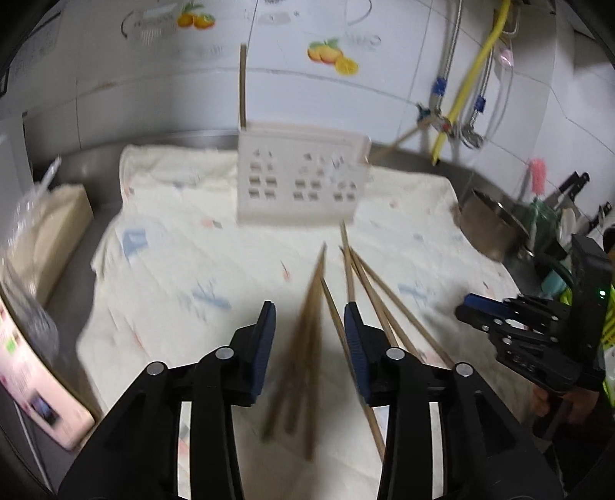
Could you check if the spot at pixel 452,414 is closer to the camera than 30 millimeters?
no

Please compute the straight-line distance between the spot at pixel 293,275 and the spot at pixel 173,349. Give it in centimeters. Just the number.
16.5

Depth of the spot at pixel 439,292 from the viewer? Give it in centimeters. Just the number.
30.5

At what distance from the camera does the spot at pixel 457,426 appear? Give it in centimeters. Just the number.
4.3

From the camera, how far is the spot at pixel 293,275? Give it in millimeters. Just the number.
288

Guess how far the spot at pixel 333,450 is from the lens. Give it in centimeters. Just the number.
14.3

